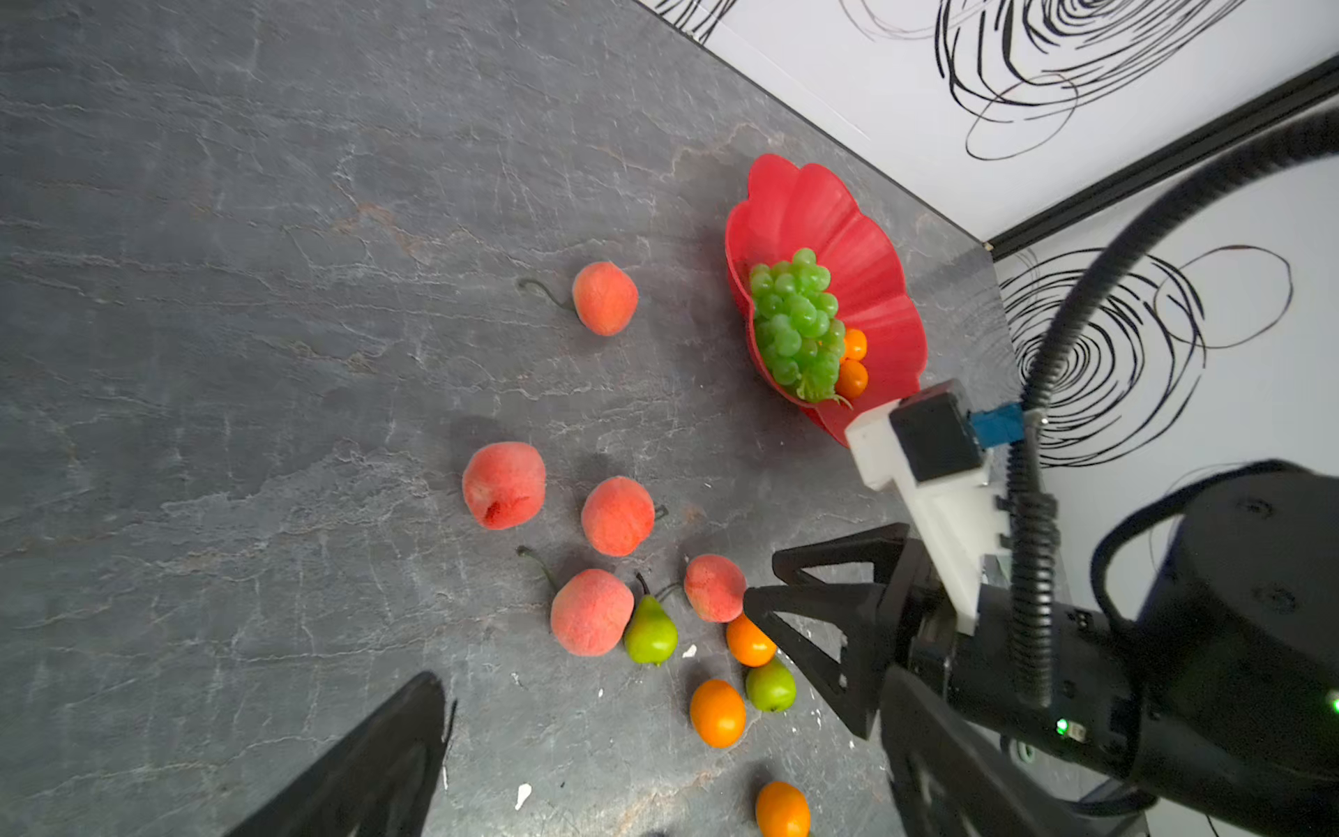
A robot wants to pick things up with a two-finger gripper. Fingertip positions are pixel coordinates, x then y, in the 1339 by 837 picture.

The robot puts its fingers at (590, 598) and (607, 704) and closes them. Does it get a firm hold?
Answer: No

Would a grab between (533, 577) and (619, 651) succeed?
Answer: Yes

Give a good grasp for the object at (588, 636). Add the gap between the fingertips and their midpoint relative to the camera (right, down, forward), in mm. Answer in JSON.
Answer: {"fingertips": [[544, 565], [615, 654]], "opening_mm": 63, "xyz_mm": [-47, 97, 260]}

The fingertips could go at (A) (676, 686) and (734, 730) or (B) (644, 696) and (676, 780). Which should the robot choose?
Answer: A

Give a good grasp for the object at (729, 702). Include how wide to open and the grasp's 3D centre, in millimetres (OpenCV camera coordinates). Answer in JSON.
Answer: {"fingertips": [[696, 761], [717, 661]], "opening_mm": 53, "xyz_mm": [26, 166, 292]}

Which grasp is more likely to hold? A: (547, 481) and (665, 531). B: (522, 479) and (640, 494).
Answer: A

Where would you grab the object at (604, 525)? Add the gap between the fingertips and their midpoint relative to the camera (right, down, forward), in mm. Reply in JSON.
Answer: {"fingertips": [[577, 472], [634, 561]], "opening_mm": 61, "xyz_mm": [-35, 53, 283]}

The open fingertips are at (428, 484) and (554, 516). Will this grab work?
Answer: Yes

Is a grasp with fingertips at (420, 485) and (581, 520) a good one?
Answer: No

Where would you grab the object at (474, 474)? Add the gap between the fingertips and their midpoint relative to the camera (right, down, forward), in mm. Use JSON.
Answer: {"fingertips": [[467, 435], [527, 541]], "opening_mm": 63, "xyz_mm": [-90, 33, 253]}

